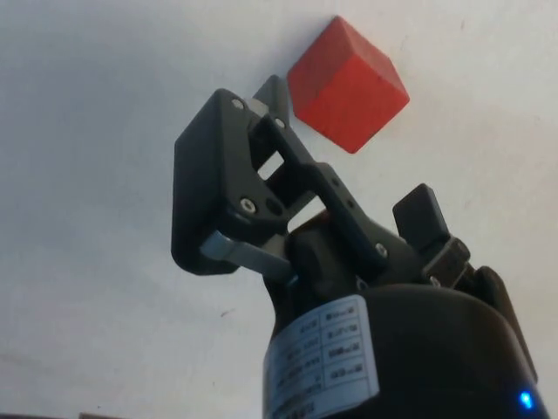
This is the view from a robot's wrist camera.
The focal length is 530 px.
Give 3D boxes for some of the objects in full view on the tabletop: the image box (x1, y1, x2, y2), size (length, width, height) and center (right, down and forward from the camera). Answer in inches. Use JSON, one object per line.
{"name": "red cube", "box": [288, 17, 410, 153], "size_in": [2.0, 1.9, 2.2], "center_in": [1.6, -3.1, 12.8]}

